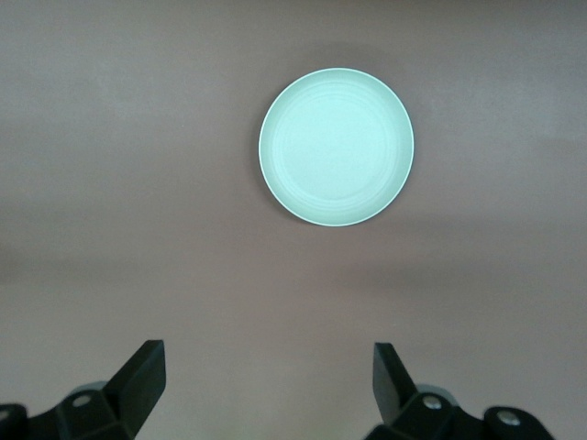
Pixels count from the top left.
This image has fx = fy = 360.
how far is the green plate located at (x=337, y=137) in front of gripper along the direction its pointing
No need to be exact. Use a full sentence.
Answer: Measured along the approach axis, the fingertips are short of the green plate located at (x=337, y=137) by 38 cm.
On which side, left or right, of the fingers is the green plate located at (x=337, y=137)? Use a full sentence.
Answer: For alignment with the green plate located at (x=337, y=137), the direction of travel is right.
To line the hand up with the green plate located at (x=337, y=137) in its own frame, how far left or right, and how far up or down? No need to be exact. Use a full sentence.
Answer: The alignment correction needed for the green plate located at (x=337, y=137) in gripper coordinates is 8 cm to the right and 14 cm up.
